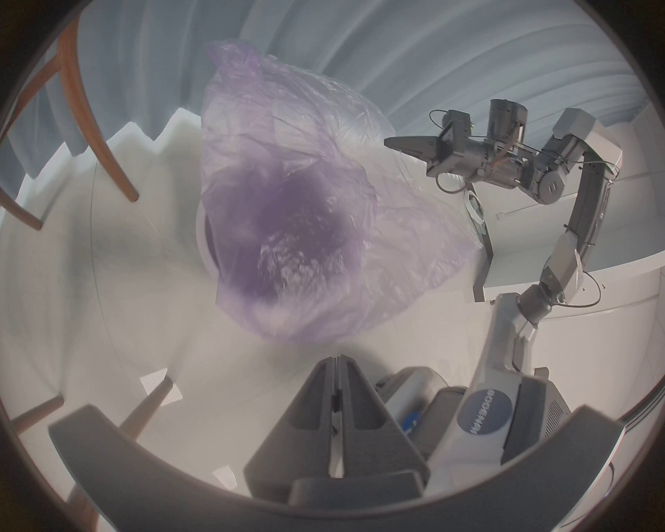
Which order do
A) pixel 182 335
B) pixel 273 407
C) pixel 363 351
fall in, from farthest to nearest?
pixel 363 351 > pixel 273 407 > pixel 182 335

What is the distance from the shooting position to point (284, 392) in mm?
387

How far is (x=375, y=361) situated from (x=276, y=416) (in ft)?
1.191

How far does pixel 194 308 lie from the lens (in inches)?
12.55

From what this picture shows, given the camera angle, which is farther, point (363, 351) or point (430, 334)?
point (430, 334)

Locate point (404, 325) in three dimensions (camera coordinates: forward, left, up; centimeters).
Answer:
(68.4, -29.1, -24.2)

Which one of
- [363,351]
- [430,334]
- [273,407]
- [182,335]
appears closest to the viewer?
[182,335]

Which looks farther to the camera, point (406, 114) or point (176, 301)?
point (406, 114)

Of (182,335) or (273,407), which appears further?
(273,407)

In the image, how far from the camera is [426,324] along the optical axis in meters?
0.785

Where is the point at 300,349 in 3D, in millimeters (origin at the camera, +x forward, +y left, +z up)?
(432, 84, -213)

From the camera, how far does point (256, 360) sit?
1.209 ft

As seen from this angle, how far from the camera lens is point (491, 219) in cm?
172.2

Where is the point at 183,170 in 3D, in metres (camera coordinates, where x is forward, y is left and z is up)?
(0.333, 0.375, 0.241)

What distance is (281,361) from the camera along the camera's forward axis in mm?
400

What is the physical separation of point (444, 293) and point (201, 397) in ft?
3.806

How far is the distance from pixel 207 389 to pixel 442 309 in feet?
3.582

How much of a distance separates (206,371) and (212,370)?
0.012 metres

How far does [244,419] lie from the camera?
318 mm

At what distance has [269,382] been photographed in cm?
37.4

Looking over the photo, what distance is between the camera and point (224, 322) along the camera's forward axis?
35.0cm

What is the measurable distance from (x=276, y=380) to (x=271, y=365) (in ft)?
0.138

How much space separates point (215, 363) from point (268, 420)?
20.0cm
